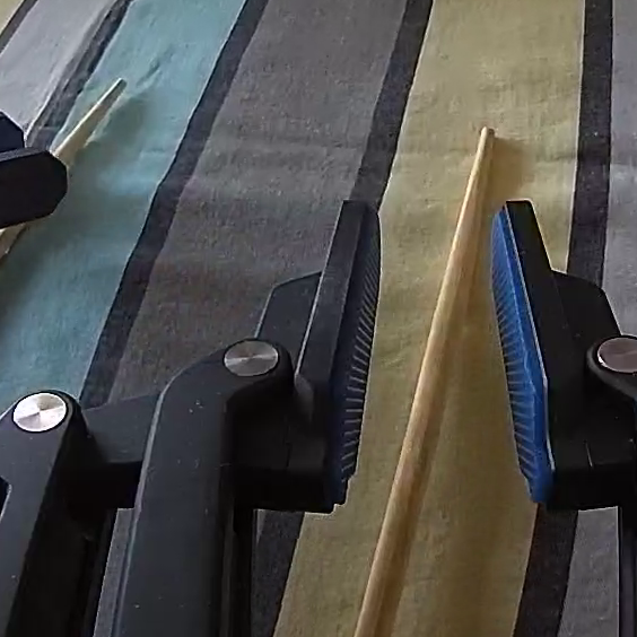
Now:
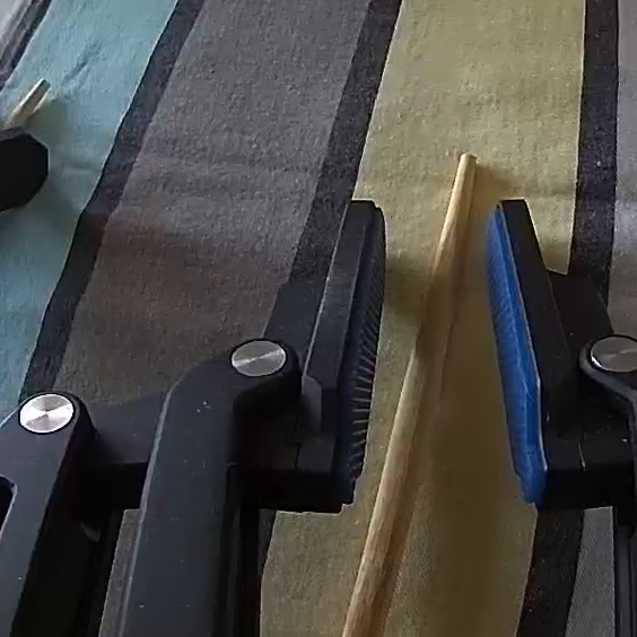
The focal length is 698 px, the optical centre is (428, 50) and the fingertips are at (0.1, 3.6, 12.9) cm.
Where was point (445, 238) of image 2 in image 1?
[469, 194]
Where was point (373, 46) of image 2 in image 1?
[407, 48]
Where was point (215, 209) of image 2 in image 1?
[276, 178]
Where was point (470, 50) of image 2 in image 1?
[488, 49]
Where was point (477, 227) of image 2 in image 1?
[495, 185]
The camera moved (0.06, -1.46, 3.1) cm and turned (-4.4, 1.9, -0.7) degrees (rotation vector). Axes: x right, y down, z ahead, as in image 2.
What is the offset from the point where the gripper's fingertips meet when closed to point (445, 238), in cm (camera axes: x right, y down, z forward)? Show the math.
Same point in image 1: (469, 194)
Lens distortion: small
Corrected for the turn = (469, 194) rotated by (4.4, -1.9, 0.7) degrees = (444, 139)
Disparity in y = 139 − 238 = -99 px
Pixels from centre = 139 − 50 = 89 px
Depth = (focal length × move down − pixels from centre × move ahead) / disparity = (698 × (-1.46) − 89 × 3.1) / (-99) = (-1019.08 − 275.9) / (-99) = -1294.98 / (-99) = 13.1 cm
Right of the camera = (x − centre x) × depth / focal length = (445 − 428) × 13.1 / 698 = 0.3 cm
Down from the camera = (y − centre y) × depth / focal length = (238 − 50) × 13.1 / 698 = 3.5 cm
Offset = (right, down, depth) − fingertips = (0.3, 3.5, 13.1) − (0.1, 3.6, 12.9) = (0.2, -0.1, 0.2) cm
Between the fingers? yes
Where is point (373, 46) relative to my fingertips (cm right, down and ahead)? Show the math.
Same point in image 1: (407, 48)
Lens distortion: small
Corrected for the turn = (407, 48) rotated by (4.4, -1.9, 0.7) degrees = (384, -6)
Disparity in y = -6 − 46 = -52 px
Pixels from centre = -6 − 50 = -56 px
Depth = (focal length × move down − pixels from centre × move ahead) / disparity = (698 × (-1.46) − (-56) × 3.1) / (-52) = (-1019.08 − (-173.6)) / (-52) = -845.48 / (-52) = 16.3 cm
Right of the camera = (x − centre x) × depth / focal length = (373 − 428) × 16.3 / 698 = -1.3 cm
Down from the camera = (y − centre y) × depth / focal length = (46 − 50) × 16.3 / 698 = -0.1 cm
Offset = (right, down, depth) − fingertips = (-1.3, -0.1, 16.3) − (0.1, 3.6, 12.9) = (-1.4, -3.7, 3.4) cm
Between the fingers? no
